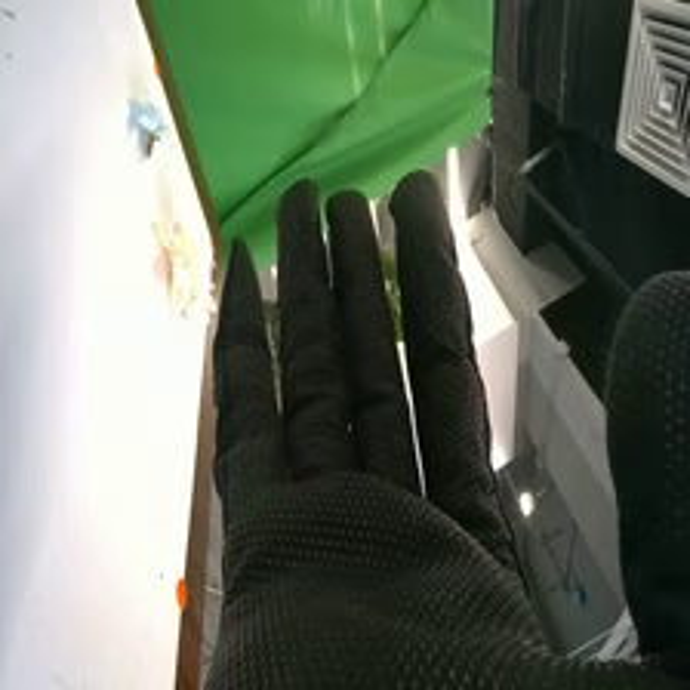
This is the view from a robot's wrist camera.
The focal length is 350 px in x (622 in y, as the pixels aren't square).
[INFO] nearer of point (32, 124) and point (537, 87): Point (32, 124)
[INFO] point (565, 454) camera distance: 2.7 m
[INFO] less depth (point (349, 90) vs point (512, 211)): Point (349, 90)
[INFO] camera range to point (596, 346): 2.5 m
